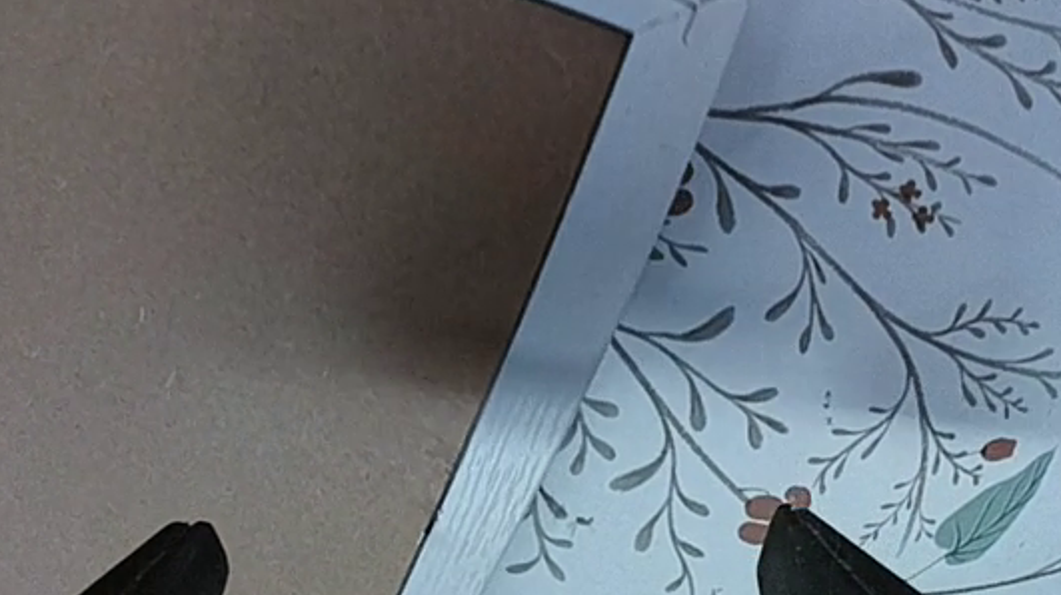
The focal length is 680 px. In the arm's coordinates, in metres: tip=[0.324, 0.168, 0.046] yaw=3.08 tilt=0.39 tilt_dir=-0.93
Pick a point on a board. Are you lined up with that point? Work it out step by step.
Board: at (196, 180)
Going straight down, the gripper lands at: (530, 467)
Gap right in the image ~ -0.069 m
Gap up in the image ~ 0.055 m
Image right, in the arm's axes = (cos(yaw), sin(yaw)) = (cos(3.08), sin(3.08)) = (-0.998, 0.062)
Image up, in the arm's axes = (-sin(yaw), cos(yaw)) = (-0.062, -0.998)
Move = gap right * image right + gap up * image up = -0.069 * (-0.998, 0.062) + 0.055 * (-0.062, -0.998) = (0.065, -0.059) m
New position = tip + move = (0.324, 0.168) + (0.065, -0.059) = (0.389, 0.109) m
Distance to move = sqrt(0.065**2 + (-0.059)**2) = 0.088 m
Lined up (within 0.02 m)? 0.088 >= 0.02, so no
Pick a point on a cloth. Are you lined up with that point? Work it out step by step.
Cloth: at (876, 240)
Going straight down, the gripper lands at: (530, 467)
Gap right in the image ~ 0.062 m
Gap up in the image ~ 0.044 m
Image right, in the arm's axes = (cos(yaw), sin(yaw)) = (cos(3.08), sin(3.08)) = (-0.998, 0.062)
Image up, in the arm's axes = (-sin(yaw), cos(yaw)) = (-0.062, -0.998)
Move = gap right * image right + gap up * image up = 0.062 * (-0.998, 0.062) + 0.044 * (-0.062, -0.998) = (-0.065, -0.040) m
New position = tip + move = (0.324, 0.168) + (-0.065, -0.040) = (0.259, 0.128) m
Distance to move = sqrt((-0.065)**2 + (-0.040)**2) = 0.076 m
Lined up (within 0.02 m)? 0.076 >= 0.02, so no
